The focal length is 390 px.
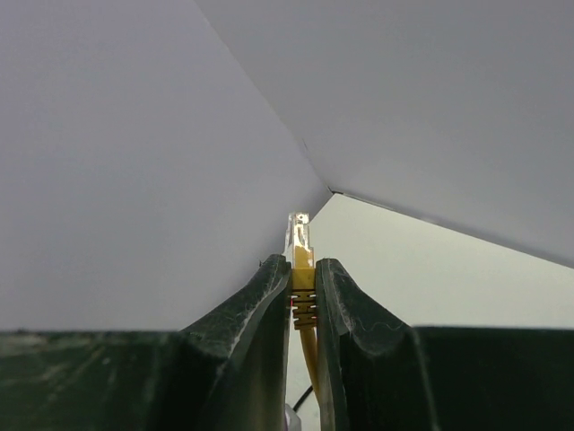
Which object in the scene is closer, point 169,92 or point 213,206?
point 169,92

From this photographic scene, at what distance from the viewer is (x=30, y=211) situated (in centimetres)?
70.0

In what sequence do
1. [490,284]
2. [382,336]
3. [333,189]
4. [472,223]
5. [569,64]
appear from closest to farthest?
[382,336] → [569,64] → [490,284] → [472,223] → [333,189]

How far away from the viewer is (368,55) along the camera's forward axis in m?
0.544

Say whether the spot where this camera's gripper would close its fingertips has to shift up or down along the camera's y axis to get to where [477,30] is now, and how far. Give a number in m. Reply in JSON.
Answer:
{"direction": "up", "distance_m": 0.214}

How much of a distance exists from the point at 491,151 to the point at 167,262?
26.05 inches

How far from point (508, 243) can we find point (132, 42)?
0.758 metres

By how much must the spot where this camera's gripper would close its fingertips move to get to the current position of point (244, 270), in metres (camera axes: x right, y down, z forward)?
(-0.108, 0.117, 0.812)

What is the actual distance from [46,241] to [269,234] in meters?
0.466

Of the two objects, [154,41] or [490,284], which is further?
[154,41]

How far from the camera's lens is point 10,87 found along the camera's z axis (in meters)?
0.644

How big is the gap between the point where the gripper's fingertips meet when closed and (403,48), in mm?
436

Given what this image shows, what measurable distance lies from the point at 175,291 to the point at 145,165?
0.284m

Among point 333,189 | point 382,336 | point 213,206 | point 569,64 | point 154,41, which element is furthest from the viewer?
point 333,189

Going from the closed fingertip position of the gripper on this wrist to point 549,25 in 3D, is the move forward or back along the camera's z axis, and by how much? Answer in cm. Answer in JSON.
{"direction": "forward", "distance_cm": 19.2}

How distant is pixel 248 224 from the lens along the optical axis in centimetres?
93.9

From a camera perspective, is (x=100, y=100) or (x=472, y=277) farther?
(x=100, y=100)

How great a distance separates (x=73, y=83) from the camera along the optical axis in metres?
0.688

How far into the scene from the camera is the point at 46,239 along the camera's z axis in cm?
72.2

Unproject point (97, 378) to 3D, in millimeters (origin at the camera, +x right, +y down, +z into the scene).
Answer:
(-15, 13, 31)

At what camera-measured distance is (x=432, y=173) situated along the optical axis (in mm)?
652

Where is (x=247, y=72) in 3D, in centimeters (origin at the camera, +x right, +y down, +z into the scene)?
(-8.4, -30.9, 84.7)

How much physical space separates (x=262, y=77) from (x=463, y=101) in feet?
1.509

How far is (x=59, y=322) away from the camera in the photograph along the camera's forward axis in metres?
0.768

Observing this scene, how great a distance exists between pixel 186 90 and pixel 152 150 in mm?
138

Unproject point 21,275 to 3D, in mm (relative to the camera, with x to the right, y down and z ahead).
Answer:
(-470, 106, 714)

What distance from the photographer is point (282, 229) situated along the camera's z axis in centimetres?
99.4
